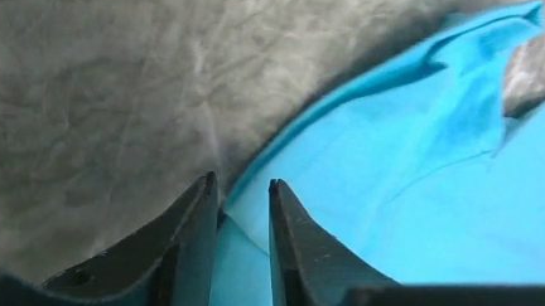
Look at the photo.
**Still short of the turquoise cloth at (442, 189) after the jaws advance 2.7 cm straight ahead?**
yep

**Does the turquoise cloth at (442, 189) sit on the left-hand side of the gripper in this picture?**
nope

